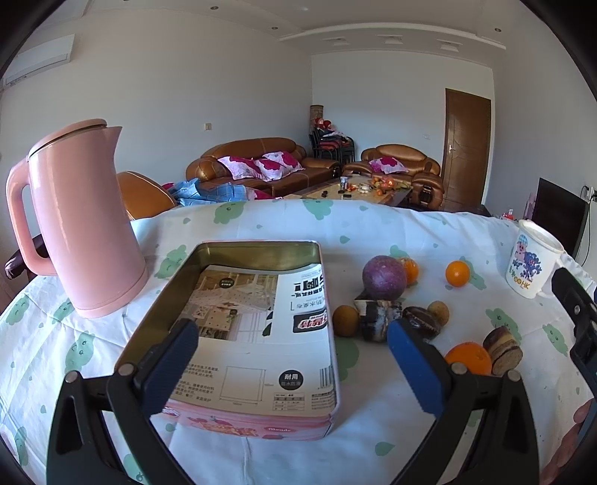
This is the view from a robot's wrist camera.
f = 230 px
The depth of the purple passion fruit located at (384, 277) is 21.5 cm.
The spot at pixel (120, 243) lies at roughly 22.7 cm from the camera.
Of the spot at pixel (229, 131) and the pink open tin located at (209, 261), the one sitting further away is the spot at pixel (229, 131).
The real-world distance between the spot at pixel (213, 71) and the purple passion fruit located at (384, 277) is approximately 319.2 cm.
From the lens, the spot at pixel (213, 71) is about 207.4 cm away.
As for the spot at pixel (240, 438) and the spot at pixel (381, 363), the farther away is the spot at pixel (381, 363).
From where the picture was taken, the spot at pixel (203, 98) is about 215.3 cm away.
